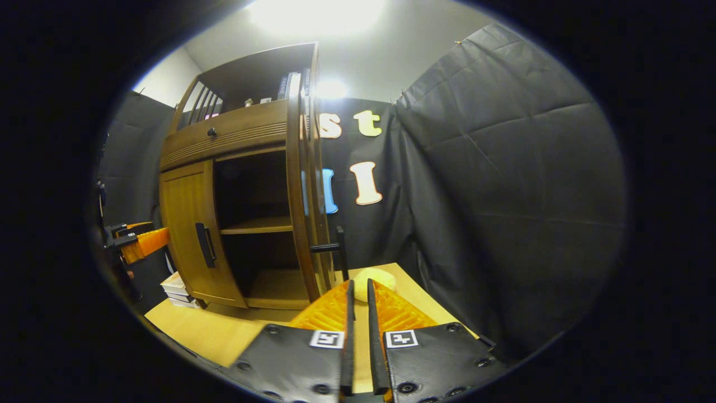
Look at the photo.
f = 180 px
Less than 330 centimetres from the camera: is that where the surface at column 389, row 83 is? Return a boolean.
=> true
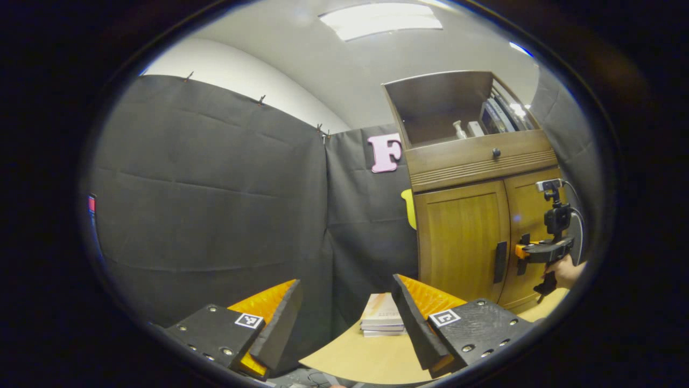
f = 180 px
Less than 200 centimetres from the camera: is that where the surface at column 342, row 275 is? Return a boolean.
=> true
